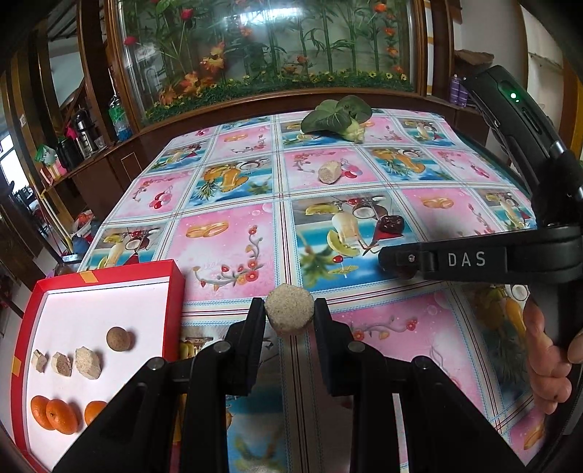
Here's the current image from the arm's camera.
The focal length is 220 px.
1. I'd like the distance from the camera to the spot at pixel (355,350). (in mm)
75 millimetres
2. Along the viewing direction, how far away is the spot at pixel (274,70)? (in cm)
98.0 centimetres
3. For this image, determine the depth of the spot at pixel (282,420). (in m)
0.113 metres
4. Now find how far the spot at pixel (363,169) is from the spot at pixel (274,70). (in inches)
44.2 inches
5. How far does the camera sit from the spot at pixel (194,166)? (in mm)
384 millimetres
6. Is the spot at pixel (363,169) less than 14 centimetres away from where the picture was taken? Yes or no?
no
